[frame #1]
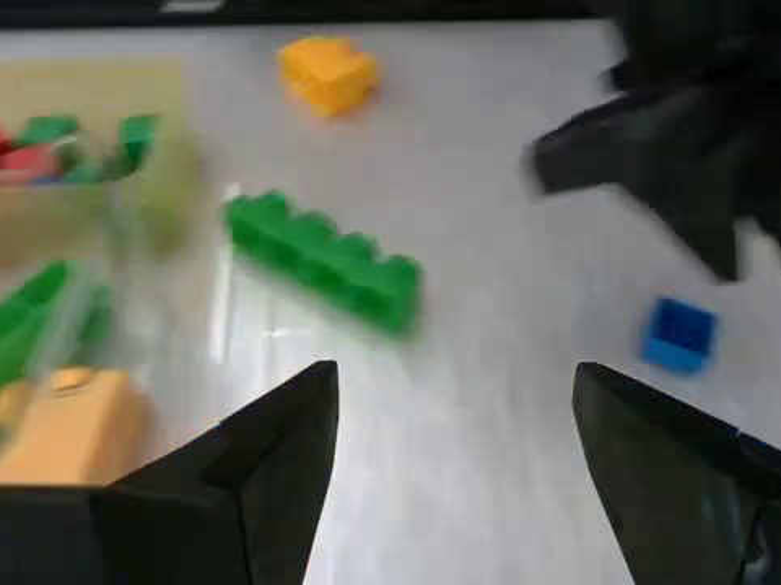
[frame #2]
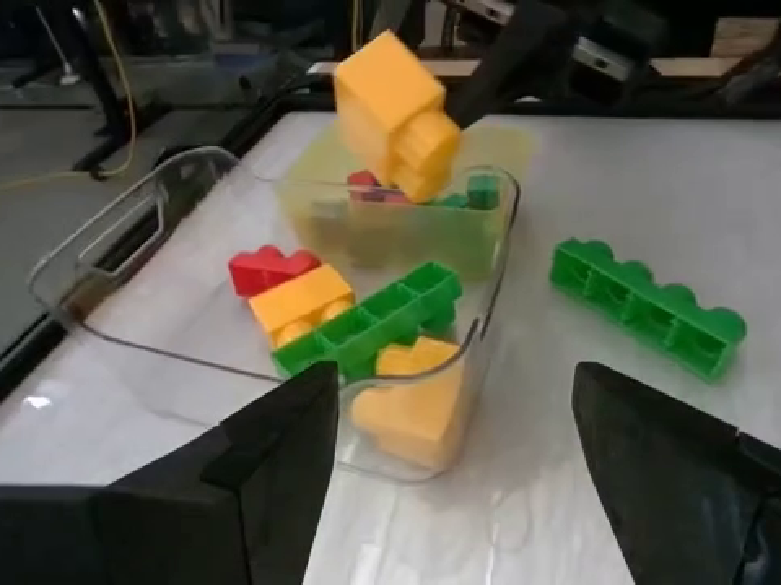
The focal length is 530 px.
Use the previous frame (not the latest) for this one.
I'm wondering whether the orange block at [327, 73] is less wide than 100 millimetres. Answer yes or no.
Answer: yes
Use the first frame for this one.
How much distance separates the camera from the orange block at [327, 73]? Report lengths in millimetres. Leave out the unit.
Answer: 404
